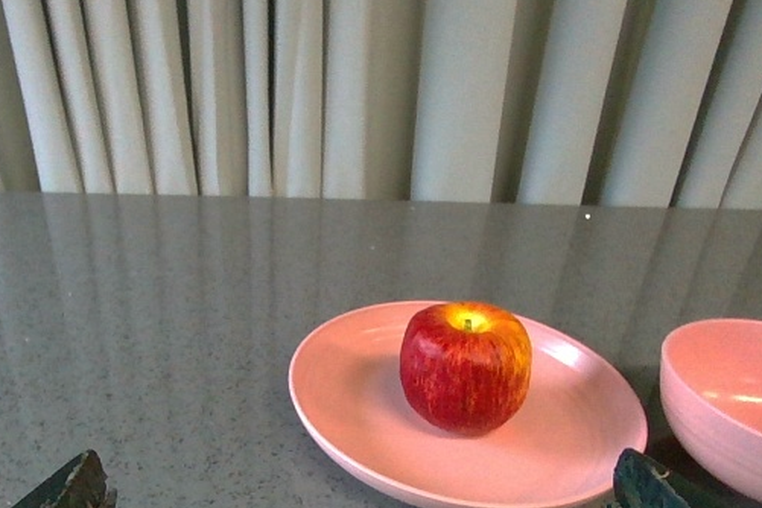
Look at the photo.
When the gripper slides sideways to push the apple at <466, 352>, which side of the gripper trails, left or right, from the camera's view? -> left
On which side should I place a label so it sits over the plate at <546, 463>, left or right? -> right
